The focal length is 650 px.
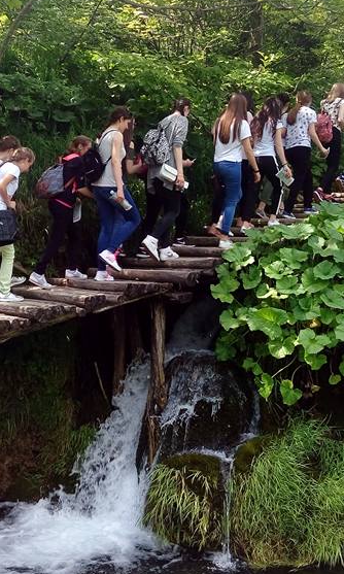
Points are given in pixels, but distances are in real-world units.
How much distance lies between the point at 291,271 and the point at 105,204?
2179 millimetres

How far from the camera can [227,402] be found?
757cm

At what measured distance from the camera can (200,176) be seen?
34.4 ft

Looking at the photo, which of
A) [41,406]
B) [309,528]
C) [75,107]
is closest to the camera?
[309,528]

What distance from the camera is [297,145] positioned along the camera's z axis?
29.7 ft

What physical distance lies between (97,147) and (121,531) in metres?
4.11

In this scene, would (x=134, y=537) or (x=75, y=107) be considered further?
(x=75, y=107)

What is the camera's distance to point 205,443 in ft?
24.1

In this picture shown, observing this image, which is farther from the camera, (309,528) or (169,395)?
(169,395)

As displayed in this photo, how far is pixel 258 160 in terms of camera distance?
28.9 ft

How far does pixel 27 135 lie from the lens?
28.6ft

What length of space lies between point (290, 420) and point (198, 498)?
1280 mm

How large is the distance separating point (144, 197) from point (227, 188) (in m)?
1.87

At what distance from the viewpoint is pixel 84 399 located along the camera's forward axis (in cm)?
835

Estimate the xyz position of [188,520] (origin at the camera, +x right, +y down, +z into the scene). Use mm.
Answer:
(158, 2292, 6669)

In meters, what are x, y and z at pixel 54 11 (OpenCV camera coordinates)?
(-1.60, -3.74, 8.50)

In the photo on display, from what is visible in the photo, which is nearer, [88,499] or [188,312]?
[88,499]

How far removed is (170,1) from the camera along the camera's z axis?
29.5 feet

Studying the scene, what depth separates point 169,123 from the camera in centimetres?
743

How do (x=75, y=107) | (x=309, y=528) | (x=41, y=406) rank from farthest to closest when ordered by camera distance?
(x=75, y=107) > (x=41, y=406) > (x=309, y=528)

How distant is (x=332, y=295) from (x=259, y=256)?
40.9 inches

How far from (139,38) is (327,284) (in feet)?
19.8

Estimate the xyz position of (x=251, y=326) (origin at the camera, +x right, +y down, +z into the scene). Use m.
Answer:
(0.82, 0.40, 6.91)
